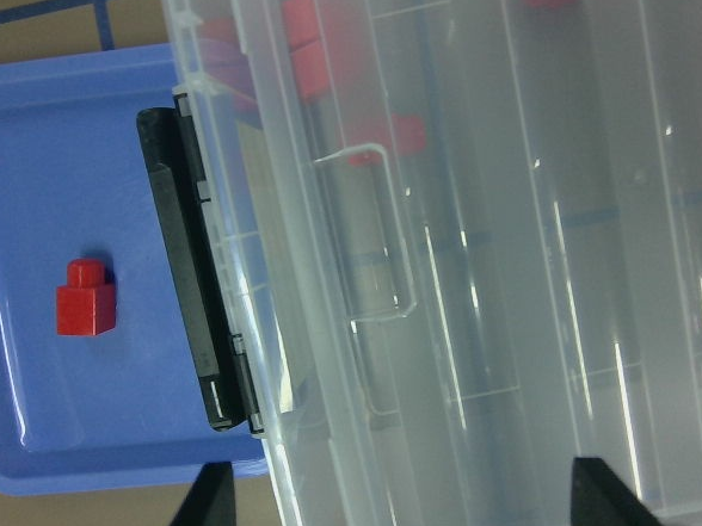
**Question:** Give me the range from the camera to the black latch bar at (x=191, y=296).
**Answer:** 11.7 in.

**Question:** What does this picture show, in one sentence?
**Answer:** It shows a clear plastic case with a black latch lying partly over a blue tray that has a small red block in it.

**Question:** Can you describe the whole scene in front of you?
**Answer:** A translucent plastic container with a black latch along one edge fills much of the view, and some blurry red shapes show through it. To its left is a blue tray with a small red block in it. The surface underneath is tan with dark blue lines, and two dark gripper tips show at the bottom.

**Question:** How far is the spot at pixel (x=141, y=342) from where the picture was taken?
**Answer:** 17.8 in.

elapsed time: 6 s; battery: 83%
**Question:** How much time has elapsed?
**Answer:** 6 seconds

